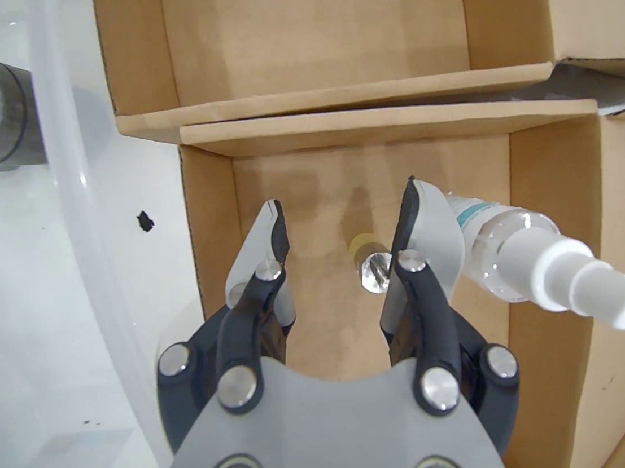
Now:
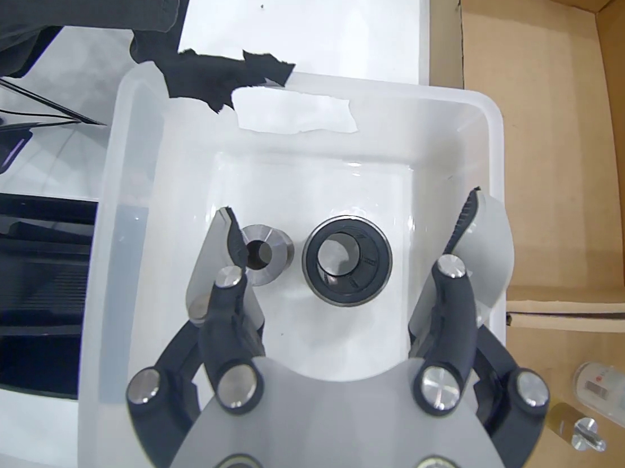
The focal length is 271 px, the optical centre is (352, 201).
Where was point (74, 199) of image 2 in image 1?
out of view
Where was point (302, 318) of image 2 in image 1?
[63, 202]
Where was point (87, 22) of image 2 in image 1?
out of view
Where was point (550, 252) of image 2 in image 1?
[353, 63]
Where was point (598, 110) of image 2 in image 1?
out of view
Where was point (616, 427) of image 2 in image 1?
hidden
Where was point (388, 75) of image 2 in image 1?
out of view
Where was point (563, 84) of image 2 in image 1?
out of view
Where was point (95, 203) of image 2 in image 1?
out of view
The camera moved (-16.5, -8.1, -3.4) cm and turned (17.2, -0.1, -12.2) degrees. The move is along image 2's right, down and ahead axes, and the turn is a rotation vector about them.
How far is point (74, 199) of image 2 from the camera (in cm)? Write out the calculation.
Same point in image 1: out of view, so can't triangulate
Depth by eye: about 40.1 cm
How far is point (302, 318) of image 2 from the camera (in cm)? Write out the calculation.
Same point in image 1: (63, 202)
Lens distortion: too large to triangulate
Depth by eye: about 21.0 cm
